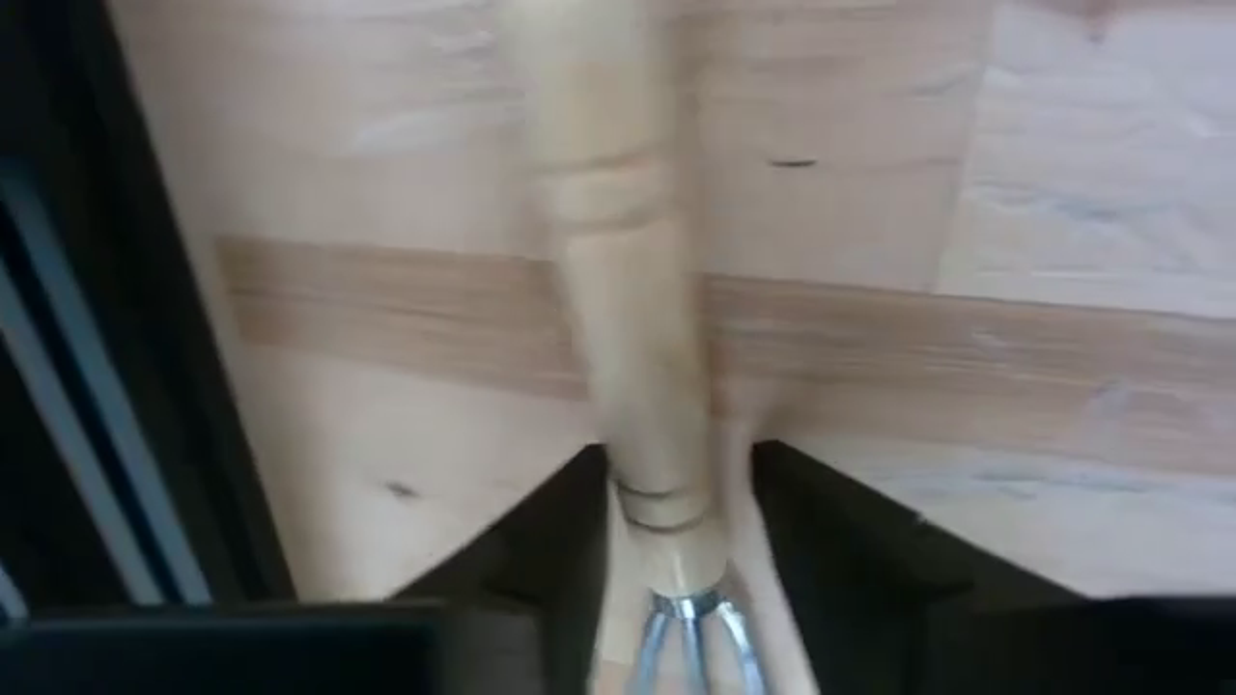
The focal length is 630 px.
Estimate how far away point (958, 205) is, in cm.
7.9
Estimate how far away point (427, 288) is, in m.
0.101
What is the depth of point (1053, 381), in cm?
8.7
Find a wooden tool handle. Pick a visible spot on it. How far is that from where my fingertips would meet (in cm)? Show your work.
Where the fingertips would meet: at (681, 462), depth ≈ 11.0 cm
Wooden tool handle: at (589, 56), depth ≈ 6.9 cm
Forward = object depth - fingertip depth = 6.9 - 11.0 = -4.1 cm
Right of the fingertips ≈ -1.4 cm
Down from the fingertips ≈ -5.2 cm
Distance = √(forward² + right² + down²) = √((-4.1)² + (-1.4)² + (-5.2)²) = 6.8 cm
